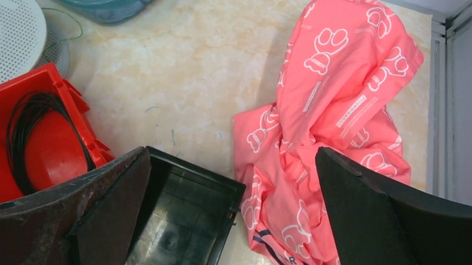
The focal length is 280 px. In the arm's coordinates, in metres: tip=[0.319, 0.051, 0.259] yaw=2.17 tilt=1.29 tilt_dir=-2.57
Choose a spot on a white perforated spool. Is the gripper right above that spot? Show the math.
White perforated spool: at (2, 10)
Where the gripper would land: (218, 204)
Gap right in the picture ~ -0.295 m
Gap up in the picture ~ 0.233 m
Picture right, in the arm's axes = (cos(yaw), sin(yaw)) = (cos(2.17), sin(2.17)) = (-0.564, 0.826)
Picture up, in the arm's axes = (-sin(yaw), cos(yaw)) = (-0.826, -0.564)
Move = gap right * picture right + gap up * picture up = -0.295 * (-0.564, 0.826) + 0.233 * (-0.826, -0.564) = (-0.026, -0.375) m
New position = tip + move = (0.319, 0.051) + (-0.026, -0.375) = (0.293, -0.324) m
Length of the move = sqrt((-0.026)**2 + (-0.375)**2) = 0.376 m
Lined up (within 0.02 m)? 0.376 >= 0.02, so no
